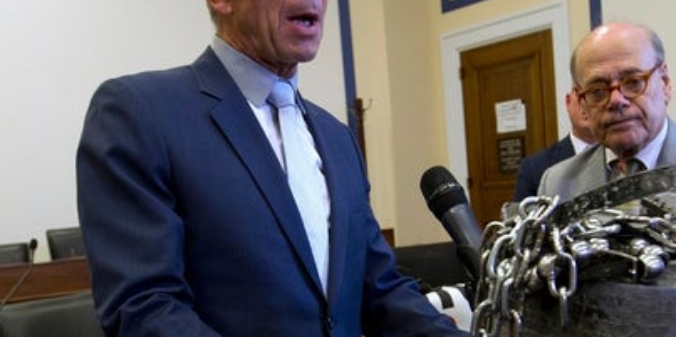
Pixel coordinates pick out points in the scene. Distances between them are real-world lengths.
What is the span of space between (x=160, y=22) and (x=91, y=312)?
3.64 meters

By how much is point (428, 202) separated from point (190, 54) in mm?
4642

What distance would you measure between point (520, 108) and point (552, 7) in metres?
0.74

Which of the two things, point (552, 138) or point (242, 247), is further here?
point (552, 138)

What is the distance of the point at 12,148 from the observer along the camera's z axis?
15.9ft

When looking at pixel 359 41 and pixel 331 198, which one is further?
pixel 359 41

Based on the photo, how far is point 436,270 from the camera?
3.00 m

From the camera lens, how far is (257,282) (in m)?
0.88

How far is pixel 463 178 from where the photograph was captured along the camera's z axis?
5672 millimetres

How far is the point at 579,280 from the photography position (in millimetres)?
389

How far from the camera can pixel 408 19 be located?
5768mm

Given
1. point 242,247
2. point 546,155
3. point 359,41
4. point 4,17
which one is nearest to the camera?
point 242,247

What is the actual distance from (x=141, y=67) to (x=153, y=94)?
455 centimetres

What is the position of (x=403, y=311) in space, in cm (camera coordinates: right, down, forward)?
(9, 19, 100)

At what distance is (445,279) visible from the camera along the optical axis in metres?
3.00

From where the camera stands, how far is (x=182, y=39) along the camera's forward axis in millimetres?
5435

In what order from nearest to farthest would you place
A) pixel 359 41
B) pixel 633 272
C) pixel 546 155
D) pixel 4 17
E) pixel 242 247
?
pixel 633 272
pixel 242 247
pixel 546 155
pixel 4 17
pixel 359 41

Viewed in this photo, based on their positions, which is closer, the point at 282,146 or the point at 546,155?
the point at 282,146

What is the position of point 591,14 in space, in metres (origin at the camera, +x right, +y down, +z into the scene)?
(1.54, -0.94, 4.55)

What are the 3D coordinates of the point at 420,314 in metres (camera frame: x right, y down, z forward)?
(0.11, 0.19, 0.97)

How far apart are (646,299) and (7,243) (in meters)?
4.82

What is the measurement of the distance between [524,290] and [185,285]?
0.49 m

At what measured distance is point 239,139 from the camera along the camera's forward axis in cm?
93
